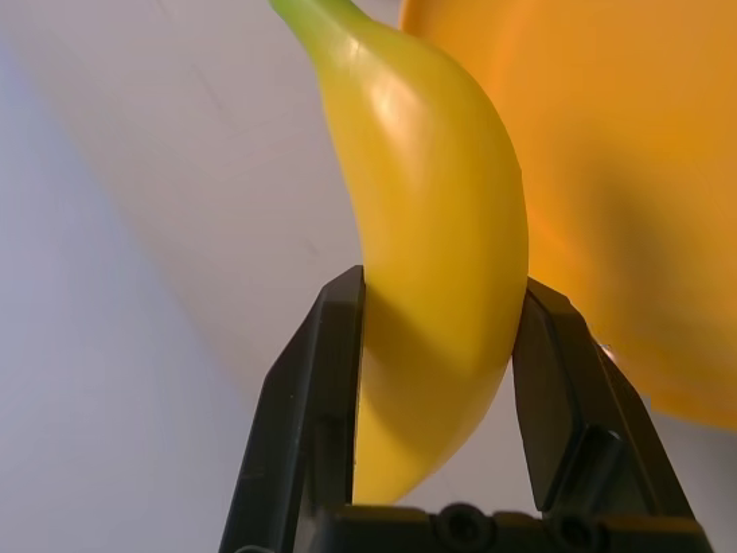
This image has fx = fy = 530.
[request] So how far away from us is the curved yellow banana @ <427, 218> in this picture?
[reply] about 9.7 cm
[request] What's the camera depth reading for the surface at <445, 404>?
[reply] about 11.3 cm
[request] In this image, is the surface at <499, 195> over 20 cm away from the camera? Reply YES or NO.
[reply] NO
[request] Depth to the surface at <400, 97>, please.
[reply] about 9.2 cm
[request] Estimate depth: the surface at <570, 111>.
[reply] about 17.7 cm
[request] Work out which of the surface at <694, 47> and the surface at <324, 382> is closer to the camera.
[reply] the surface at <324, 382>
[request] Depth of the surface at <670, 69> from the viewer?
[reply] about 14.7 cm
